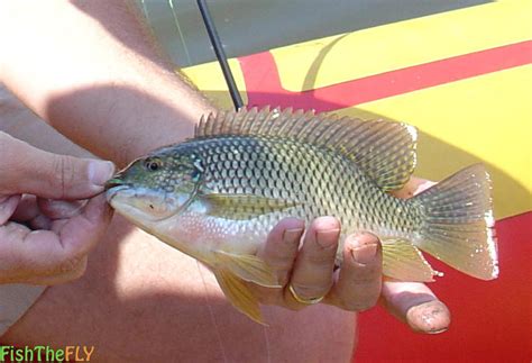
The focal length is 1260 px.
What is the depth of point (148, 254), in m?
0.83
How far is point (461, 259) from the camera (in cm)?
72.0
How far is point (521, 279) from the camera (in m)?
0.96
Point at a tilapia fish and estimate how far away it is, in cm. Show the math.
Pixel: (305, 185)
Edges: (110, 182), (491, 209)
Apparent size = sqrt((491 - 110)^2 + (209 - 182)^2) = 382 px
Real size: about 20.5 cm
Depth = focal length * real size / apparent size = 1260 * 20.5 / 382 = 67.6 cm
